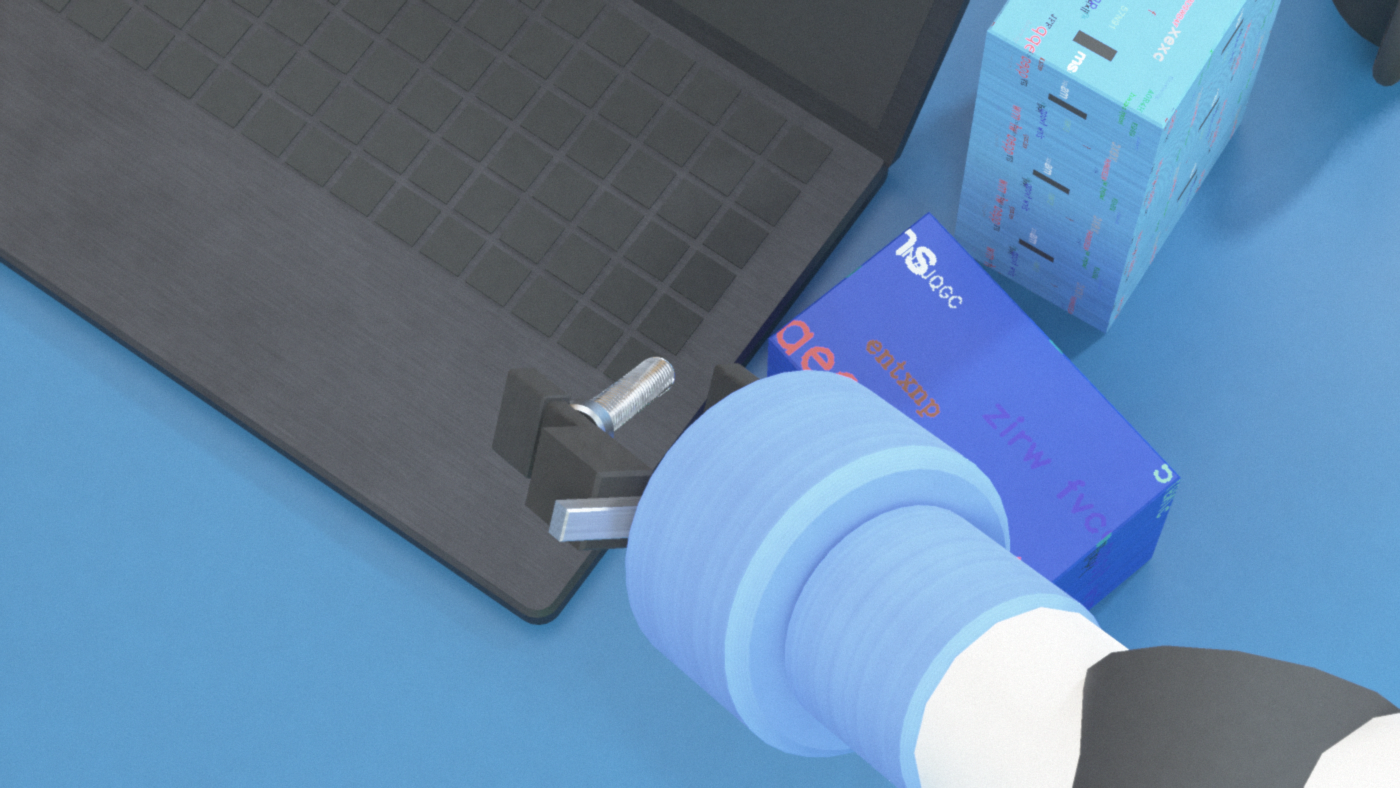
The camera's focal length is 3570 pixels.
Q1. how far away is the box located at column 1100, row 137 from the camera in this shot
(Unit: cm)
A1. 108 cm

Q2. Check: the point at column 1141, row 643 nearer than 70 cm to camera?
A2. no

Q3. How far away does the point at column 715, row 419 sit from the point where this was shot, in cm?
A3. 83 cm

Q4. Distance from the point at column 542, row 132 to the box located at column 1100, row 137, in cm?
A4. 22 cm

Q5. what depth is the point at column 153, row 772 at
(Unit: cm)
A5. 115 cm

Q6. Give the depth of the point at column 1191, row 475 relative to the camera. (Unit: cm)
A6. 118 cm

